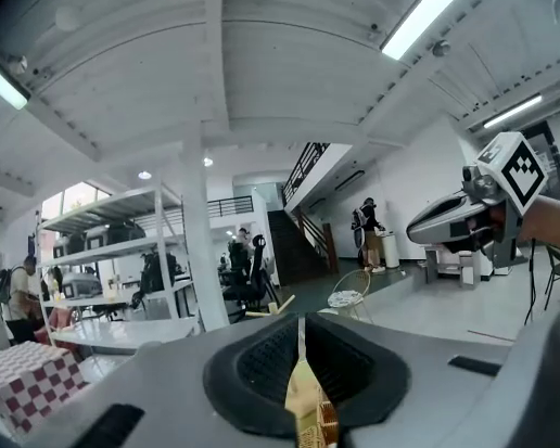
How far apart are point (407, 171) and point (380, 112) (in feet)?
5.09

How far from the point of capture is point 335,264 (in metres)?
3.82

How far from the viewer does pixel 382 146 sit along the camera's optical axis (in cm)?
298.8

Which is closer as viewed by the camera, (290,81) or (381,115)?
(290,81)

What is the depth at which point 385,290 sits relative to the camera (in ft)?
6.61

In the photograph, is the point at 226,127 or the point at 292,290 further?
the point at 292,290

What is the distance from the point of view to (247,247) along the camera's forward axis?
3.42m

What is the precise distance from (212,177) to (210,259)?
22.579 ft

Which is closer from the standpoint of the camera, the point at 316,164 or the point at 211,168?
the point at 316,164

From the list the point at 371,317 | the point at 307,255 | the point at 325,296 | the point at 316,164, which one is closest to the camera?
the point at 371,317

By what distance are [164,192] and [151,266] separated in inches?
26.63

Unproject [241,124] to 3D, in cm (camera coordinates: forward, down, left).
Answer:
(194.7, -128.3, 51.8)

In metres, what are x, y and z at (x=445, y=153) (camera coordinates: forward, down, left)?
(1.826, -1.247, -2.710)

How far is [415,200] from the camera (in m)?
2.59

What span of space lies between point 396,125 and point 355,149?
0.89 meters

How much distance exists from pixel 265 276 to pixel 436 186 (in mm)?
3330

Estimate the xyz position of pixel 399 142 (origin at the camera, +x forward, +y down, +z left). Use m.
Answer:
(2.468, -1.603, -2.231)

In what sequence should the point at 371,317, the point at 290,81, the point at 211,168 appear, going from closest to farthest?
the point at 290,81 → the point at 371,317 → the point at 211,168

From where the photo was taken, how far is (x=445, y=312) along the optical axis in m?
1.21

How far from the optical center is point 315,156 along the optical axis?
441.5 centimetres

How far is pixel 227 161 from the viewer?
22.510 feet

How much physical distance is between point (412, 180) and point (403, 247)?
1.48 meters

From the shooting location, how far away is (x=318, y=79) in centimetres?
146.5
